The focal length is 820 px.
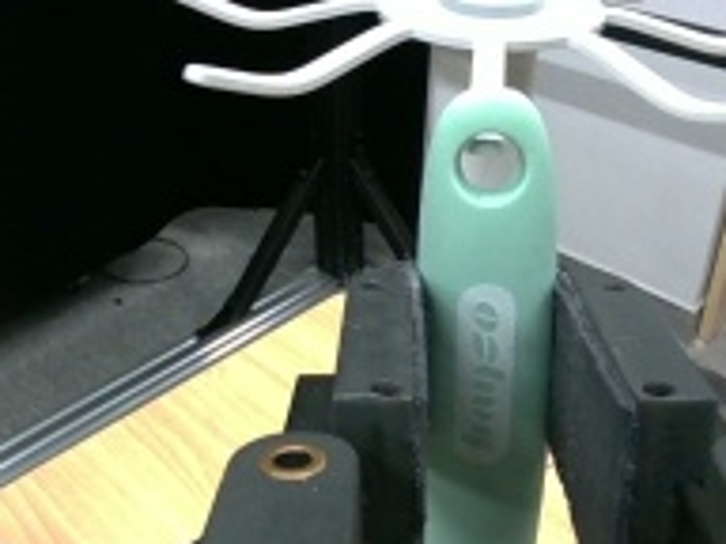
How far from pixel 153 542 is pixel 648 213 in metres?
1.30

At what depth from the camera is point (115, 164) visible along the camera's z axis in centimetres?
166.3

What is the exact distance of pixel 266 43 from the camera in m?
1.80

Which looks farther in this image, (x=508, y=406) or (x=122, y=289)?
(x=122, y=289)

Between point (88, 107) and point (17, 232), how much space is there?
0.879 feet

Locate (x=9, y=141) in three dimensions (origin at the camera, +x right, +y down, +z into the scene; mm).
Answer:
(-616, -228, 1478)

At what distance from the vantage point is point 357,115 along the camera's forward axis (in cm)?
169.1

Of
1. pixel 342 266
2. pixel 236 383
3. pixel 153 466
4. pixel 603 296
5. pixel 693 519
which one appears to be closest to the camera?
pixel 693 519

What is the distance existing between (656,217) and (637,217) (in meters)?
0.04

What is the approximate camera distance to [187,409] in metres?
0.66

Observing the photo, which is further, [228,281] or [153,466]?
[228,281]

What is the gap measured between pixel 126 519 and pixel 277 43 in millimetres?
1421

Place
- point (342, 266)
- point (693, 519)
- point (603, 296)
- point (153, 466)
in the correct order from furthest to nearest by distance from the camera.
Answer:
point (342, 266) → point (153, 466) → point (603, 296) → point (693, 519)

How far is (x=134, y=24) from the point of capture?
155.2 cm

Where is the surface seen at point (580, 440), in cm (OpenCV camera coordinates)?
(2.4, 1.8, 8.9)

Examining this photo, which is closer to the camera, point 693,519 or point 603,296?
point 693,519

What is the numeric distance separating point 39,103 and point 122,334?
0.51 metres

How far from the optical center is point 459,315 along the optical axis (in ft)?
0.33

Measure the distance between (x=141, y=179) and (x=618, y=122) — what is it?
96.7 cm

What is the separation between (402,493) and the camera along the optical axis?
0.254 ft

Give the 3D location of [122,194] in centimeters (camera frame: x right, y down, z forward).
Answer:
(-48.6, -15.8, 170.9)

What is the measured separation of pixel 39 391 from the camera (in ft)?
5.27

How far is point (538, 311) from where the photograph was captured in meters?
0.10
